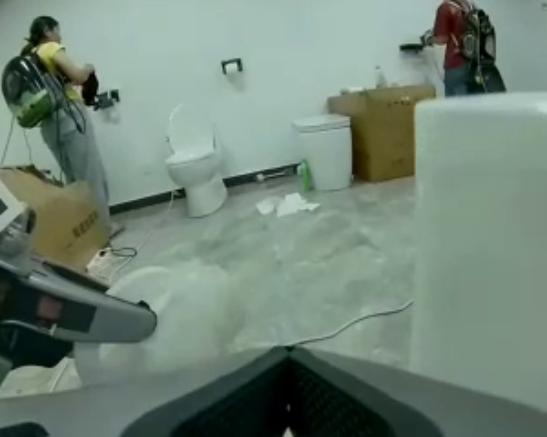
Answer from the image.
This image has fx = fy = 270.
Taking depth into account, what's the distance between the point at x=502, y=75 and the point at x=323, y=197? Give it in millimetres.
The distance is about 2869 millimetres.
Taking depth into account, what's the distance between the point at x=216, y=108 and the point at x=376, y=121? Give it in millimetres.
The distance is about 1344 millimetres.
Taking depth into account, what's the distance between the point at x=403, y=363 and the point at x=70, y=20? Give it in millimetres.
The distance is about 3225 millimetres.
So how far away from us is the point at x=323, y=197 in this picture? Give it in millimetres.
I'd say 1751 millimetres.
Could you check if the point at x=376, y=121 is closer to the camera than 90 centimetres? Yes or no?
no
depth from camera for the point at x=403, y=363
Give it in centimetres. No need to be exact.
Somewhere near 56 centimetres.
